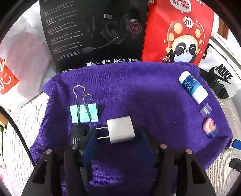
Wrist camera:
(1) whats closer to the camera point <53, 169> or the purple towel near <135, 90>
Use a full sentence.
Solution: Depth-wise, of point <53, 169> and the purple towel near <135, 90>, the nearer is point <53, 169>.
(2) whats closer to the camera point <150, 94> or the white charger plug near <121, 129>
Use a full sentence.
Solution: Depth-wise, of point <150, 94> and the white charger plug near <121, 129>, the nearer is the white charger plug near <121, 129>.
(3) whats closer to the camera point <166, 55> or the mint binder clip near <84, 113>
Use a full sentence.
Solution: Depth-wise, of point <166, 55> and the mint binder clip near <84, 113>, the nearer is the mint binder clip near <84, 113>.
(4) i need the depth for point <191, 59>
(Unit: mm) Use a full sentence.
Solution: From the viewpoint of this photo, point <191, 59> is 191 millimetres away.
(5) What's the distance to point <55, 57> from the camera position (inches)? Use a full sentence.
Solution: The estimated depth of point <55, 57> from the camera is 5.7 inches.
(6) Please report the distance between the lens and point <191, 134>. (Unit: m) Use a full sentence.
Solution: The camera sees point <191, 134> at a depth of 0.117 metres.
